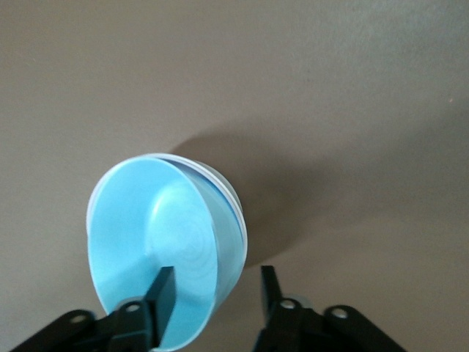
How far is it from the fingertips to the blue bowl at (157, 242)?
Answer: 3.4 inches, roughly.
